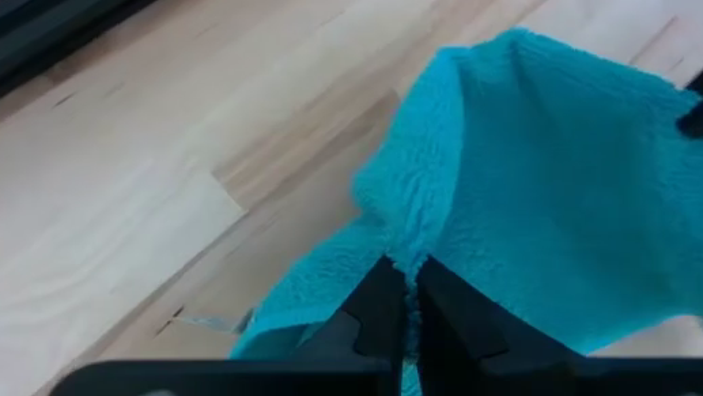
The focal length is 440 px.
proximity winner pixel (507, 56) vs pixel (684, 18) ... pixel (507, 56)
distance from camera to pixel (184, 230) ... 18 cm
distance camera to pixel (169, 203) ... 18 cm
